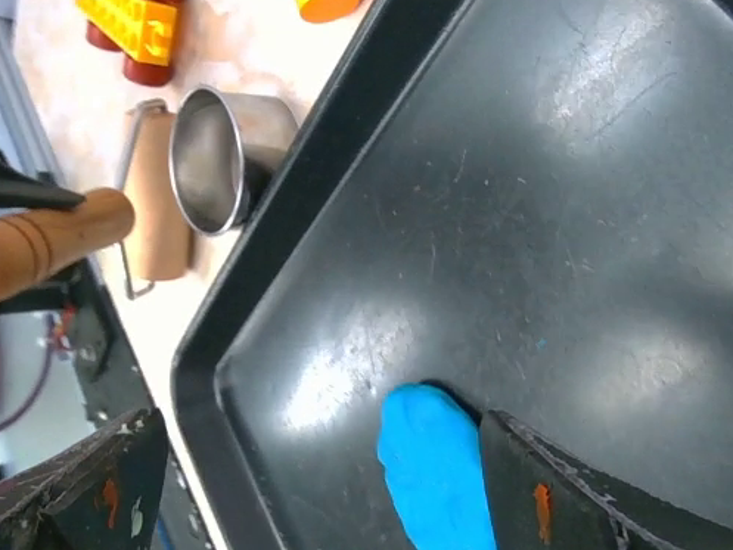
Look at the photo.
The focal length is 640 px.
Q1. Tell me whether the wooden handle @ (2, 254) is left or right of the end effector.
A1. Left.

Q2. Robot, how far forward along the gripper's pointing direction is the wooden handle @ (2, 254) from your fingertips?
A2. 88 mm.

